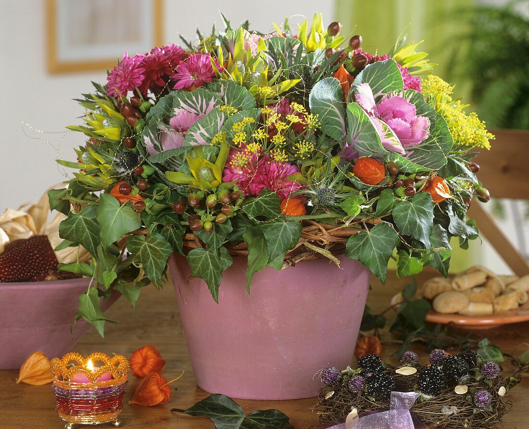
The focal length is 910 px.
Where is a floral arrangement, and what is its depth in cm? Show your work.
Location: (269, 160)
Endpoints: (49, 195), (491, 138)
Span in pixels = √((491 - 49)² + (195 - 138)²) = 446 px
True span ≈ 46.6 cm
Distance = focal length · true span / span in pixels = 910 · 46.6 / 446 = 95.1 cm
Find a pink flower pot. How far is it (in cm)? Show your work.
Location: (271, 326)
Endpoints: (188, 340), (362, 311)
Span in pixels = √((362 - 188)² + (340 - 311)²) = 176 px
True span ≈ 19.4 cm
Distance = focal length · true span / span in pixels = 910 · 19.4 / 176 = 100.3 cm
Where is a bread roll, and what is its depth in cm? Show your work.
Location: (450, 302)
Endpoints: (432, 305), (468, 298)
Span in pixels = √((468 - 432)² + (305 - 298)²) = 37 px
True span ≈ 5.1 cm
Distance = focal length · true span / span in pixels = 910 · 5.1 / 37 = 125.4 cm
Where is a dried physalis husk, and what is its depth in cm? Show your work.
Location: (35, 370)
Endpoints: (17, 383), (47, 358)
Span in pixels = √((47 - 17)² + (383 - 358)²) = 39 px
True span ≈ 4.5 cm
Distance = focal length · true span / span in pixels = 910 · 4.5 / 39 = 105.0 cm
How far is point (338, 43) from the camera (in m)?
1.053
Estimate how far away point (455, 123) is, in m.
1.016
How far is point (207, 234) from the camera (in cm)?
93.1
